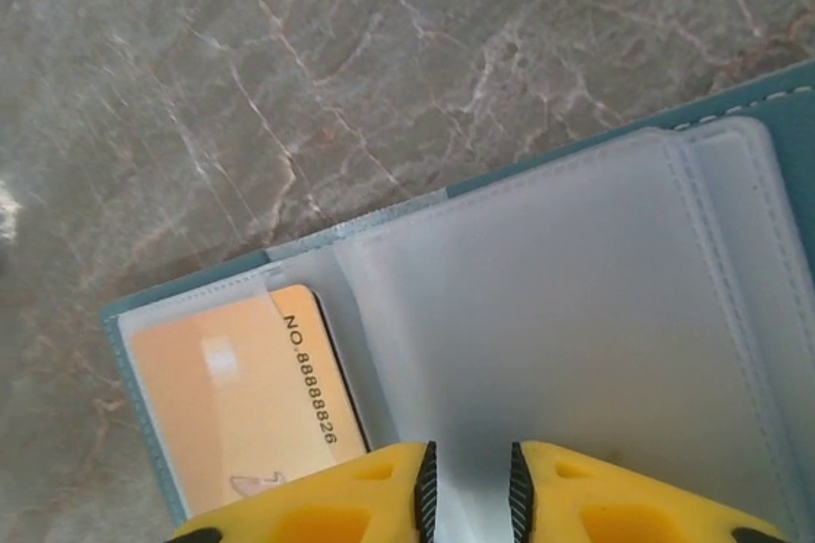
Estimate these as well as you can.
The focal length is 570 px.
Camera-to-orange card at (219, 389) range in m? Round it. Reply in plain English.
The orange card at (219, 389) lies at roughly 0.11m from the camera.
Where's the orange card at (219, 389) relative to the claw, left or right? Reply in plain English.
To center on the orange card at (219, 389), the arm must translate left.
